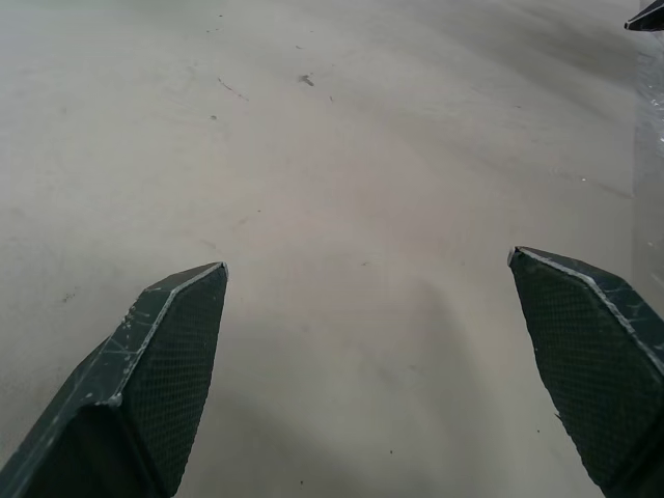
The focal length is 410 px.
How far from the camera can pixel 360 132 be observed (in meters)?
0.171

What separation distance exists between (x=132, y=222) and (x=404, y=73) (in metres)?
0.154

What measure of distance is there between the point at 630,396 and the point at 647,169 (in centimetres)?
18.0

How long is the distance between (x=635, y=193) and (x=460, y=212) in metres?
0.092

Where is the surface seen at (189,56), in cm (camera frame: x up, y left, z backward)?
(8.8, 6.5, -18.5)

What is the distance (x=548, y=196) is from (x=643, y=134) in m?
0.100

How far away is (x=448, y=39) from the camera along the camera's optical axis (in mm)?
245

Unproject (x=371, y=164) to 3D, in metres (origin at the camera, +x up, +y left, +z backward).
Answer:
(0.033, -0.016, -0.159)

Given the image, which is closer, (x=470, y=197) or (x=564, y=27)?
(x=470, y=197)

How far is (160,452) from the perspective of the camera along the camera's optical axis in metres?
0.064

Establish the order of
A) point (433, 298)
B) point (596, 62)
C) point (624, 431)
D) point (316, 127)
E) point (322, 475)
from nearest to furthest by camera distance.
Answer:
point (624, 431)
point (322, 475)
point (433, 298)
point (316, 127)
point (596, 62)

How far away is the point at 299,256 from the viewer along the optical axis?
126 mm

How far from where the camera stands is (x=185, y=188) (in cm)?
13.6

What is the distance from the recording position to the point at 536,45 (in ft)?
0.875

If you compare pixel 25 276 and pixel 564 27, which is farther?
pixel 564 27

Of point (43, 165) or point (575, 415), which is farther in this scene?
point (43, 165)

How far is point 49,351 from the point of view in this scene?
0.316 feet

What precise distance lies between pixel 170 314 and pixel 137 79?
136 millimetres

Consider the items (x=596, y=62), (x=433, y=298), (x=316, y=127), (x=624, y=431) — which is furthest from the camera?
(x=596, y=62)

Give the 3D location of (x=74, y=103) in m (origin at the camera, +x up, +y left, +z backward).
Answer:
(0.055, 0.096, -0.151)

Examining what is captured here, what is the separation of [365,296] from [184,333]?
0.197 feet

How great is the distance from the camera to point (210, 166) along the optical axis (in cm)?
14.4

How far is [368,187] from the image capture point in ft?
0.495
